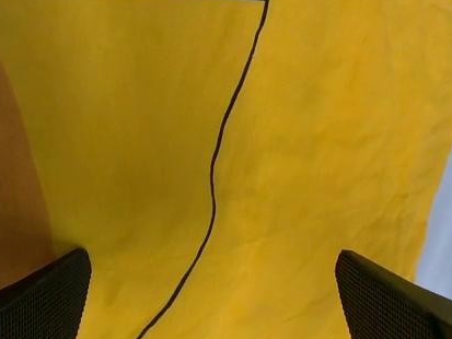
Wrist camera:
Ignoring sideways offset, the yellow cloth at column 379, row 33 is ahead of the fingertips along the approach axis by 3.6 inches.
